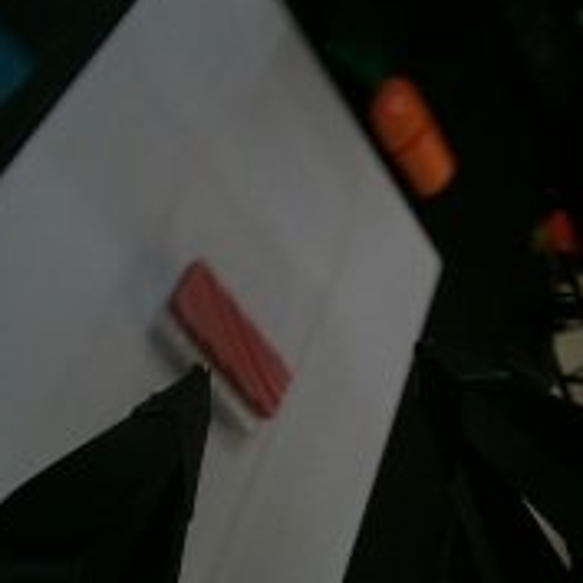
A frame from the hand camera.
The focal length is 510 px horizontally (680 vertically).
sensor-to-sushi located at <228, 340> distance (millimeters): 273
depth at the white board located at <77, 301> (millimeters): 257
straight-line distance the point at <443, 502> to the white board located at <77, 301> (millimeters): 302
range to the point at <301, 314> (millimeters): 342
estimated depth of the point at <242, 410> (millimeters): 283
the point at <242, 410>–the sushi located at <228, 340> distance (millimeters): 32
